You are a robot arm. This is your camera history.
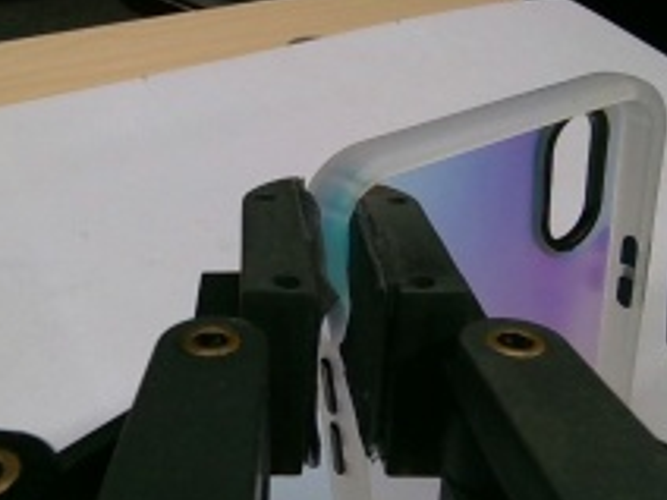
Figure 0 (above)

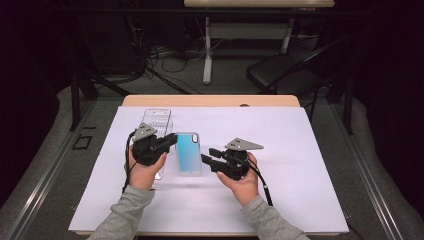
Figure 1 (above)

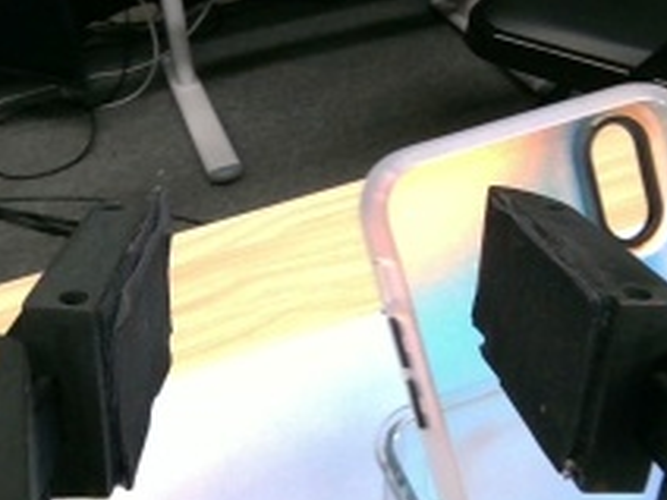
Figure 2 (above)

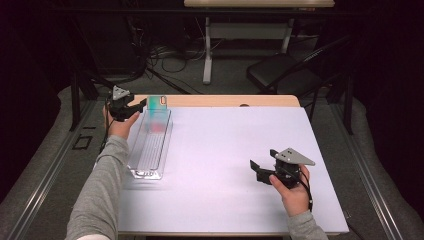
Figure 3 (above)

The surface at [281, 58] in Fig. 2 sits 169.6 centimeters from the camera.
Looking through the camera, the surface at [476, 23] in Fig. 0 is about 53.0 centimeters away.
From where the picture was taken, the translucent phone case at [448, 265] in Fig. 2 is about 13.9 centimeters away.
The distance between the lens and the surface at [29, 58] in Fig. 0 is 42.7 centimeters.
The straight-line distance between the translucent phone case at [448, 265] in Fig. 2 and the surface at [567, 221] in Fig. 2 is 4.1 centimeters.
